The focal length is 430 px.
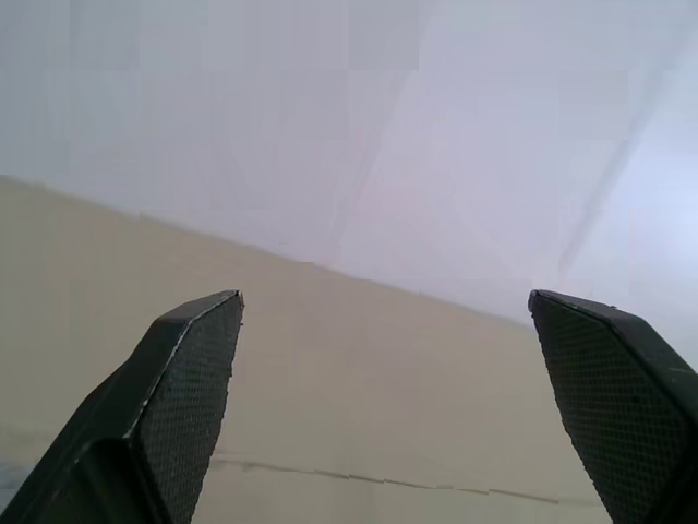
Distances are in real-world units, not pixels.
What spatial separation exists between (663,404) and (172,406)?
73 millimetres

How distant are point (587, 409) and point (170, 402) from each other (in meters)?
0.073

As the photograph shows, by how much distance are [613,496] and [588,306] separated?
0.034 metres

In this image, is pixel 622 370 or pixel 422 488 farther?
pixel 422 488

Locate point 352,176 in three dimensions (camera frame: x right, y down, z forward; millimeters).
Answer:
(6, -133, 633)

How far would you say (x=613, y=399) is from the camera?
0.233 feet

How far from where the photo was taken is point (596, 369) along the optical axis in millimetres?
76

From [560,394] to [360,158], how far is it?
0.565 meters

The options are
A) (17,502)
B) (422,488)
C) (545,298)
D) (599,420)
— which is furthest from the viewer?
(422,488)

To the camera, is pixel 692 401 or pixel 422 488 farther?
pixel 422 488

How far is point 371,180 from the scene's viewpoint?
2.101 feet

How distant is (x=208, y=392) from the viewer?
3.22 inches

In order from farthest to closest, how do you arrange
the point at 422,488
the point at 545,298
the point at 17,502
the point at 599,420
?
1. the point at 422,488
2. the point at 545,298
3. the point at 599,420
4. the point at 17,502

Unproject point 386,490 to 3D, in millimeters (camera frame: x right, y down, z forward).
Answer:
(21, 124, 234)

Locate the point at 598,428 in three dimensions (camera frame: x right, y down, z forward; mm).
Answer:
(44, 29, 75)

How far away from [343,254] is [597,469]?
1.987ft

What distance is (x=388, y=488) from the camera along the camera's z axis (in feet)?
0.774

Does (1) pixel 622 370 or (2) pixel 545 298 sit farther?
(2) pixel 545 298

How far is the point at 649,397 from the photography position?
0.063m

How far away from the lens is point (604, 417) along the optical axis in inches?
2.88

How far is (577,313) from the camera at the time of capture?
8.3cm

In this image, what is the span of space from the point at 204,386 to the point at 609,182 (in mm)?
775

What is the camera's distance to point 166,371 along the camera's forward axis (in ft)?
0.216
